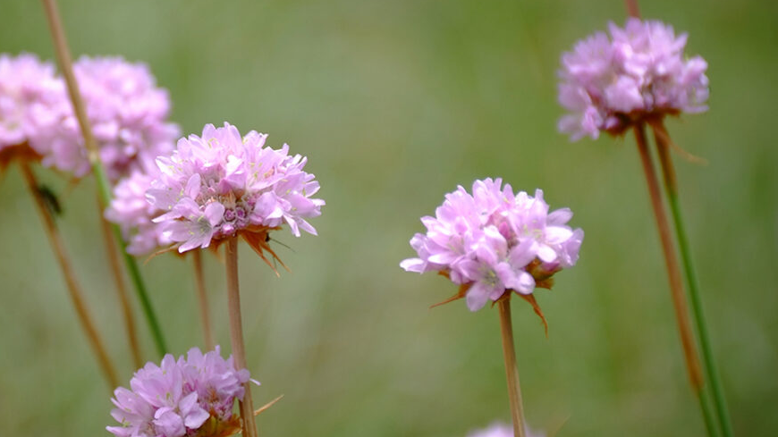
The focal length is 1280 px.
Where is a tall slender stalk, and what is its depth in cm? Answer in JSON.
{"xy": [69, 275], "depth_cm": 19.0}
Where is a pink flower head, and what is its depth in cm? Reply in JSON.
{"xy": [495, 243], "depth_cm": 14.6}
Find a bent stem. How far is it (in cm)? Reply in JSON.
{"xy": [80, 110], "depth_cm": 17.8}
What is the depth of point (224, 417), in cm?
14.8
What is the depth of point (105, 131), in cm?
19.1
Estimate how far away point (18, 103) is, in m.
0.201
